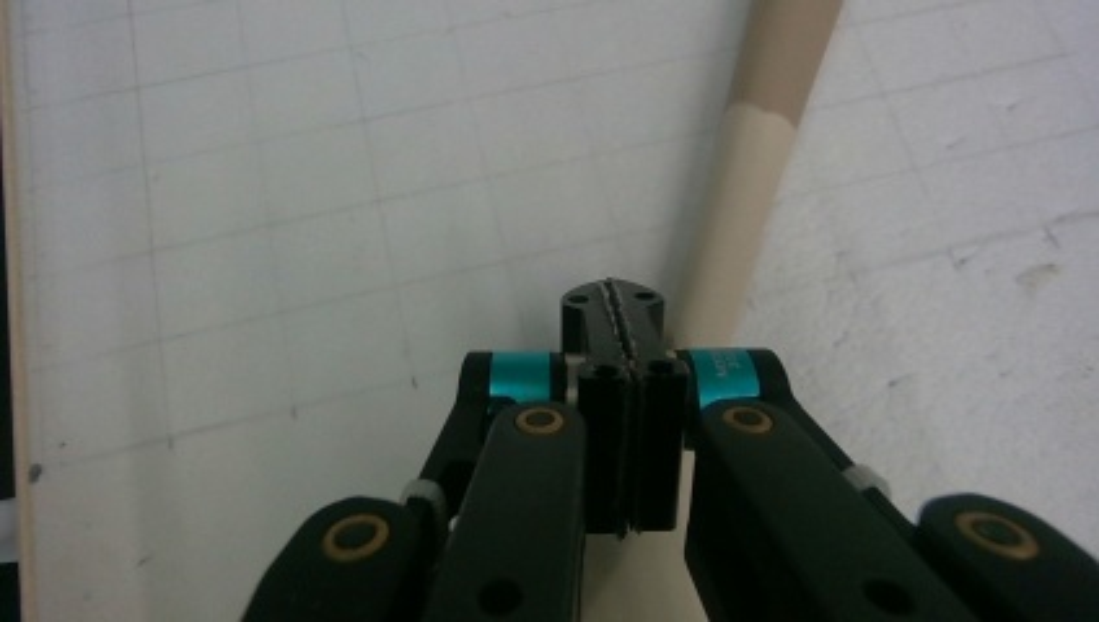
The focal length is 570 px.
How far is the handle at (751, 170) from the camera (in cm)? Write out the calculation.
True size ≈ 1.4 cm
Edge pixels: (720, 160), (781, 180)
Size in pixels = √((781 - 720)² + (180 - 160)²) = 64 px
Depth = focal length × true size / size in pixels = 570 × 1.4 / 64 = 12.5 cm
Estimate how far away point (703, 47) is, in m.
0.132
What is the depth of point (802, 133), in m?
0.127
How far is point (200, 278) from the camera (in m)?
0.115
